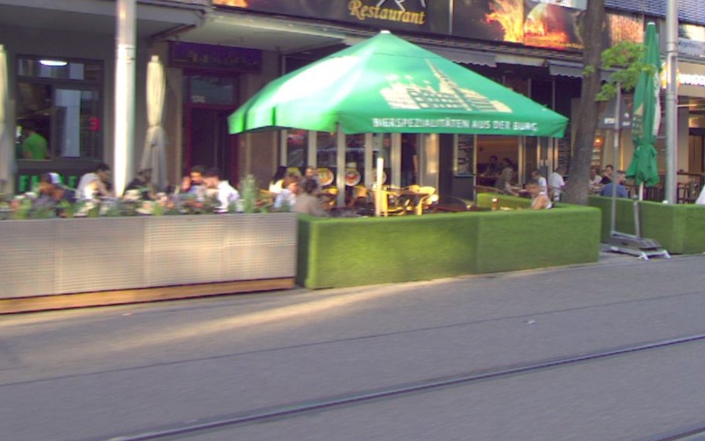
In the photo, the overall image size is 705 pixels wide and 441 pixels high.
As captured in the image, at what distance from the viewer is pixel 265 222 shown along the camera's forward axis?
29.5 feet

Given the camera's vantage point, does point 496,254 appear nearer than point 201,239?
No

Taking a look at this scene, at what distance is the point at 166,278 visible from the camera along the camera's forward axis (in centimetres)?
832

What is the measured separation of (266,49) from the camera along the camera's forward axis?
1493 centimetres

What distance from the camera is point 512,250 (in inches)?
452

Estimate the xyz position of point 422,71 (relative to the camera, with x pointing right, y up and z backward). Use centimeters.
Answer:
(101, 208, -1099)

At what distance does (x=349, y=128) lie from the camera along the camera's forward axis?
31.0 ft

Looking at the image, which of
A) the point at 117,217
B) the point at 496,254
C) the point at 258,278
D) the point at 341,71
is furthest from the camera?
the point at 496,254

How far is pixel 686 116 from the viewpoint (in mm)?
24455

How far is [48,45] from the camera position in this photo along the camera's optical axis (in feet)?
40.9

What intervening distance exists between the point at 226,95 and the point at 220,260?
759 centimetres

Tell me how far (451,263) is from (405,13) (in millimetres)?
5280

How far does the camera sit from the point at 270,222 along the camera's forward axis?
902cm

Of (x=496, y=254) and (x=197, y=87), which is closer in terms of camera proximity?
(x=496, y=254)

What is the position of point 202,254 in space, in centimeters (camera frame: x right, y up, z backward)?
(-172, -37, -862)

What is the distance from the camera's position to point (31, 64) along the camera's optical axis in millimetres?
13957

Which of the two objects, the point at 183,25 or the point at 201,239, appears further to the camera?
the point at 183,25

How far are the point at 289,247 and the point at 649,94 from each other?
9589mm

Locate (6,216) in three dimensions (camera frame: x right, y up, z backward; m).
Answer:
(-3.45, 0.04, -7.36)

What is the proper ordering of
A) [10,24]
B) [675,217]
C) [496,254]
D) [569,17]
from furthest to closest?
[569,17] > [675,217] > [10,24] > [496,254]

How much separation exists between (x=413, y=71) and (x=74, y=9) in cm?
524

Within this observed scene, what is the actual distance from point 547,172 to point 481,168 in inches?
111

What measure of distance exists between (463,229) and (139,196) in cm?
450
